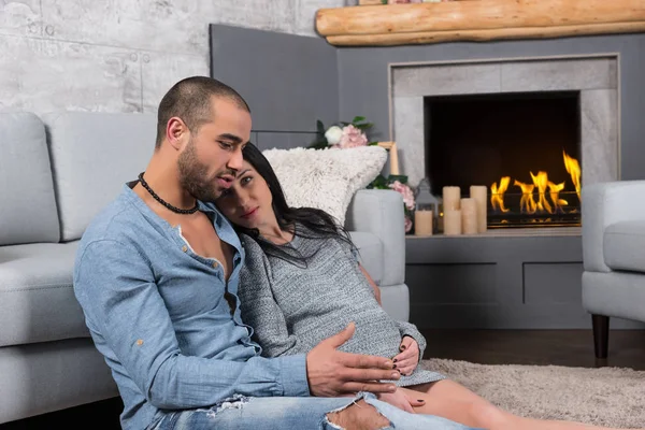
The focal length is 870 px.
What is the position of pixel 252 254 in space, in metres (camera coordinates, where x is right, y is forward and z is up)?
(-0.14, 1.76, -0.08)

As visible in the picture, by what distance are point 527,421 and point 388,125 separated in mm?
2859

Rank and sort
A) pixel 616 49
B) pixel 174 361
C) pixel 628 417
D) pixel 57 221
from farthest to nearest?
pixel 616 49
pixel 57 221
pixel 628 417
pixel 174 361

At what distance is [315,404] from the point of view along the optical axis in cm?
133

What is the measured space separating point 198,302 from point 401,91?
310 centimetres

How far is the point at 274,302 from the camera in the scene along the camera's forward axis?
1715mm

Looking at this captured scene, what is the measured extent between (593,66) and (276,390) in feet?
11.0

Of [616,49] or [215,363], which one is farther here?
[616,49]

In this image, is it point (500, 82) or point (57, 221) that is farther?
point (500, 82)

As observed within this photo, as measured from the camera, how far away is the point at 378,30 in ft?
13.8

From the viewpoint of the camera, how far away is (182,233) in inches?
59.6

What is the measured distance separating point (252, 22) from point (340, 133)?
0.67 meters

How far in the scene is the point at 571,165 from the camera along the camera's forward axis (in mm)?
4402

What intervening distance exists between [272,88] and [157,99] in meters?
0.66

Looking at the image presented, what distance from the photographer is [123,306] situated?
1.34 metres

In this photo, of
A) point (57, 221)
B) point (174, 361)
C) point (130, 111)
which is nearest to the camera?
point (174, 361)

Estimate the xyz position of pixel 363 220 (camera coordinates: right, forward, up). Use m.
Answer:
(0.14, 2.96, -0.02)

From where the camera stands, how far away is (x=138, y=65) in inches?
140

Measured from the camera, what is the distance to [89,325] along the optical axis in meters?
1.49

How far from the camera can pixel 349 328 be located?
1373 mm

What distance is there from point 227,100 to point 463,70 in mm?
3041

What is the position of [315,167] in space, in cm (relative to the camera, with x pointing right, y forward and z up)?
(-2, 287, 16)

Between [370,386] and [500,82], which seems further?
[500,82]
